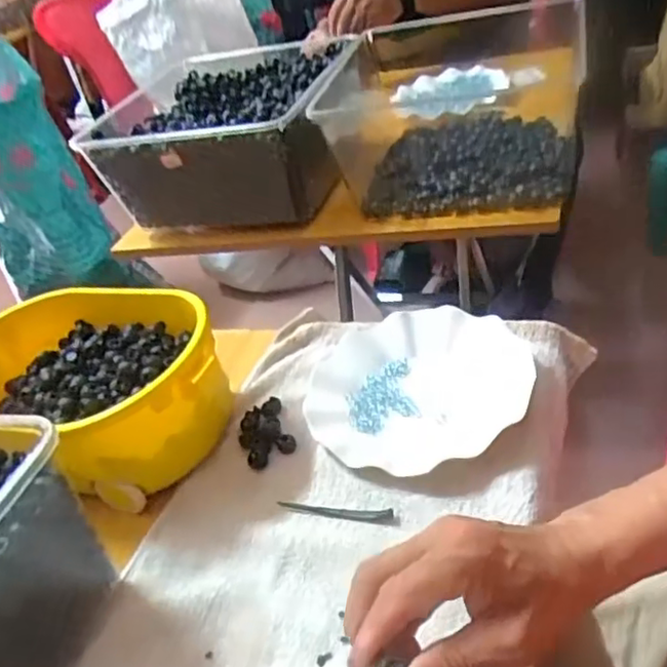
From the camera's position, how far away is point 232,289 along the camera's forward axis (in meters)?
1.81

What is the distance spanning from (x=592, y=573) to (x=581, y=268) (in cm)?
111.2

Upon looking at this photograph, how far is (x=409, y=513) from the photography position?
1.501ft

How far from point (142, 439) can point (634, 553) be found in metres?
0.34

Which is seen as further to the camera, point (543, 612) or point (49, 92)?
point (49, 92)

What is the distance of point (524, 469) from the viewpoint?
45.5 cm

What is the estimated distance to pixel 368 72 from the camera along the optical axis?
119.8 centimetres

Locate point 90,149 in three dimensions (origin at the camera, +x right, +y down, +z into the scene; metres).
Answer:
(-0.287, -0.218, 0.874)

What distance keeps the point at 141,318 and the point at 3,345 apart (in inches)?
5.13

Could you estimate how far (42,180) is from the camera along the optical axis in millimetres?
1525

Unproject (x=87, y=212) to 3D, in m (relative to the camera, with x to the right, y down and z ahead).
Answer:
(-0.542, -0.262, 1.612)

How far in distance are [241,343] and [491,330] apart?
0.892ft

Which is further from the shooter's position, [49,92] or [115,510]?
[49,92]

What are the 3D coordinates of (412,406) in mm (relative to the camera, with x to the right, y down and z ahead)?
(66, 62, 539)

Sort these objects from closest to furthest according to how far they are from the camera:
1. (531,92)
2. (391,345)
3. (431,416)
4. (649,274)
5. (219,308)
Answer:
(431,416), (391,345), (531,92), (649,274), (219,308)

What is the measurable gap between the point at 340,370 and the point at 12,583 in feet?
0.96

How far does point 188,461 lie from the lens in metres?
0.54

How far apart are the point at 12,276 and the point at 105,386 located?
4.284 feet

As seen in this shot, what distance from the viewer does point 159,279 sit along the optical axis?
1786 mm

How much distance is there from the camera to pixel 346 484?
0.50m

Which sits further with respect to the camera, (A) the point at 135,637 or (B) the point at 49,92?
(B) the point at 49,92

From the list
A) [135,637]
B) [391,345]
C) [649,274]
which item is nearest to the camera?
[135,637]

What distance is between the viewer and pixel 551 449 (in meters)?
0.46
